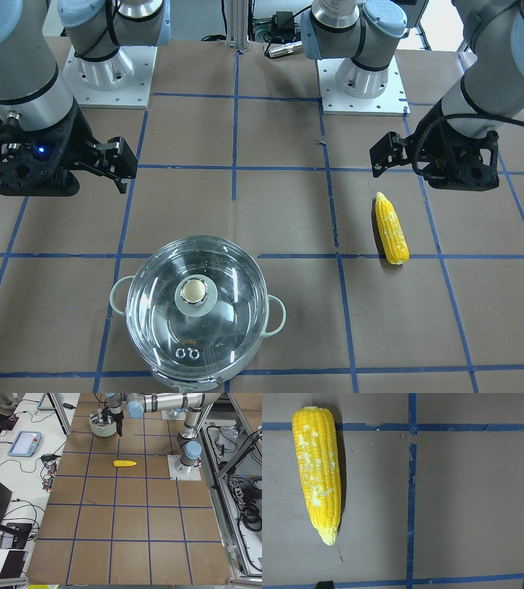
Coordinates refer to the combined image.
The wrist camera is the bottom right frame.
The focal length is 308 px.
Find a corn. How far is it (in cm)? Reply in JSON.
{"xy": [317, 472], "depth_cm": 37.3}
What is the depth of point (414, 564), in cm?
47.2
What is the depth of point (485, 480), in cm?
44.5
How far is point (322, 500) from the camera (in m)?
0.387
